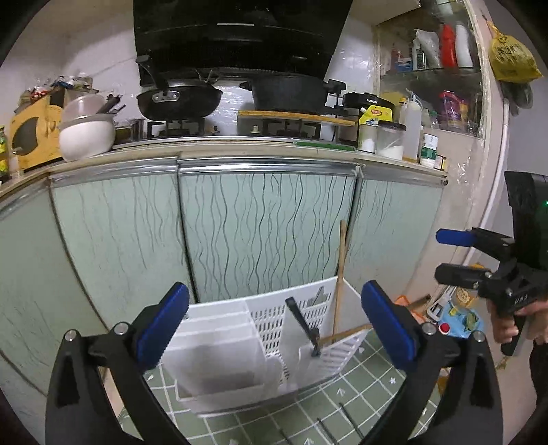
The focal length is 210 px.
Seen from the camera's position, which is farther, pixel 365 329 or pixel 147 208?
pixel 147 208

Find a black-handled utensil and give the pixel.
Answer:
[301, 320]

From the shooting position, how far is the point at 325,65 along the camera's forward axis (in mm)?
740

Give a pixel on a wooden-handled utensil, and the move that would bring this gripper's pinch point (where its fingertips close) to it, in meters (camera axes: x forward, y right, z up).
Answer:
[340,274], offset (0.139, 0.090, -0.029)

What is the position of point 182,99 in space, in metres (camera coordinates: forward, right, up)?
(0.511, -0.279, 0.386)

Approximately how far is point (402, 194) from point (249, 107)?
77.6 cm

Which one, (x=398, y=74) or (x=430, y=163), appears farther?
(x=398, y=74)

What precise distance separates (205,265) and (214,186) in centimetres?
22.2

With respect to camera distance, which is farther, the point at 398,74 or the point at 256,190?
the point at 398,74

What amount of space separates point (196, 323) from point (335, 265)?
52.9 cm

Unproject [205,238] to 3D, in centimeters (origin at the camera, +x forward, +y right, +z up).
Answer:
(51.8, -17.4, -3.0)

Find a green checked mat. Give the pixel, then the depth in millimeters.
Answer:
(342,393), 257 millimeters

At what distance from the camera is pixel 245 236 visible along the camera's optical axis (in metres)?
0.536

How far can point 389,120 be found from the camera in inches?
27.56

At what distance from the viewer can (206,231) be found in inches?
20.07

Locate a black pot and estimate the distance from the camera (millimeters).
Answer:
[291, 92], 595 millimeters

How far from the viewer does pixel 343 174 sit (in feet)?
1.677

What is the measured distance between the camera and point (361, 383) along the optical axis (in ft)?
0.897

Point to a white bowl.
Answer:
(87, 136)

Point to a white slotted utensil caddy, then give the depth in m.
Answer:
(267, 322), 0.257 m

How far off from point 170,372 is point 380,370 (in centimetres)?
35.7

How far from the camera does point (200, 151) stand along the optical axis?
43.1cm

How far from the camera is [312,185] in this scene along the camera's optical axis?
1.676ft
